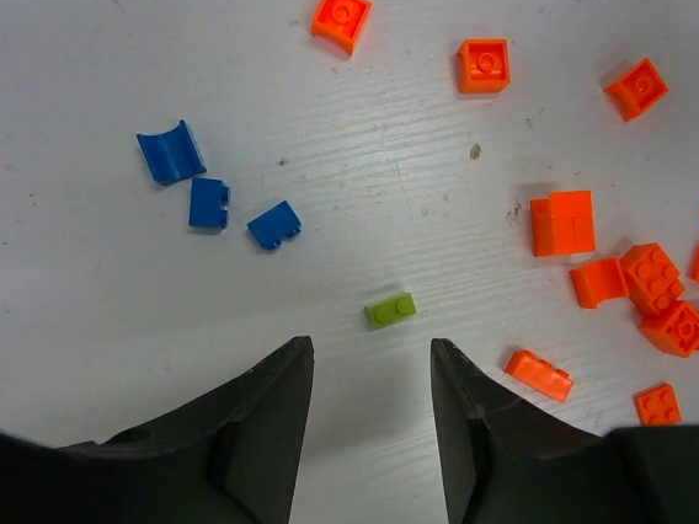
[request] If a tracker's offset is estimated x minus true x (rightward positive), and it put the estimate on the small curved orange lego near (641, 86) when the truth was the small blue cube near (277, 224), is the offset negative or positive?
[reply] positive
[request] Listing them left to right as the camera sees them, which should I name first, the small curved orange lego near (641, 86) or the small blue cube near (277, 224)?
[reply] the small blue cube
